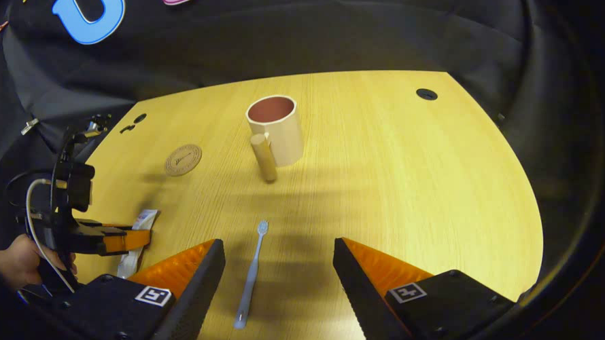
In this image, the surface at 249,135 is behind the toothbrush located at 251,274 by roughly 7.1 in.
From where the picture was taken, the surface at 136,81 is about 19.7 in away.
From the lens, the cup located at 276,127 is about 11.4 in away.
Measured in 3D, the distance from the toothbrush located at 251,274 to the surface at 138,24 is 25.5 in.
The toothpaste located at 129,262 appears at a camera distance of 9.0 in.
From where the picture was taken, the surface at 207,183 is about 13.7 in away.
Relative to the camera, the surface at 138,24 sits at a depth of 11.9 in.
